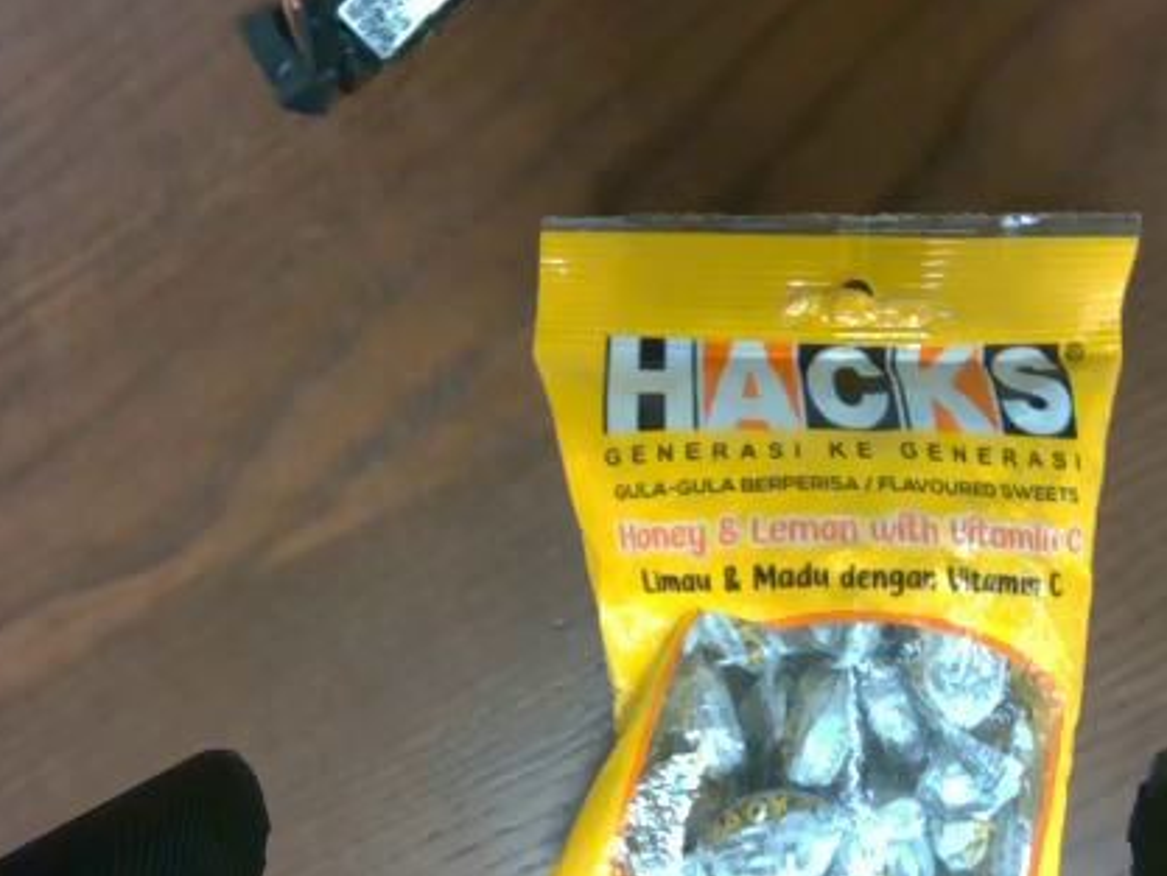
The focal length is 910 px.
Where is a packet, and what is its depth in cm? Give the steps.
Position in the image: (829, 382)
Opposite edges: (597, 593), (1086, 621)
Apparent size = sqrt((1086 - 597)**2 + (621 - 593)**2) = 490 px
Physical size ~ 8.8 cm
Depth = focal length * physical size / apparent size = 910 * 8.8 / 490 = 16.3 cm
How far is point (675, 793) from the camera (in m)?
0.17
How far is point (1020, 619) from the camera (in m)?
0.16
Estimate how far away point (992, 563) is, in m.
0.16
